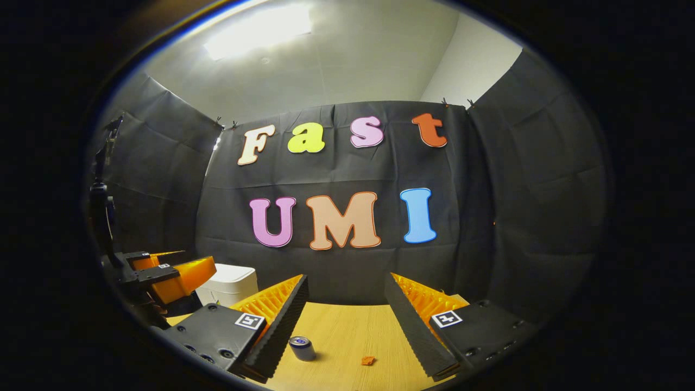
In this picture, how far from the camera is the spot at pixel (393, 118), in centimetres?
Answer:
approximately 92.9 centimetres
The spot at pixel (444, 209) from the spot at pixel (232, 164), distance, in centimetres?
Answer:
approximately 135.7 centimetres
Give me the range from the camera to the spot at pixel (231, 316). Report lengths in centimetres.
Answer:
approximately 6.3 centimetres
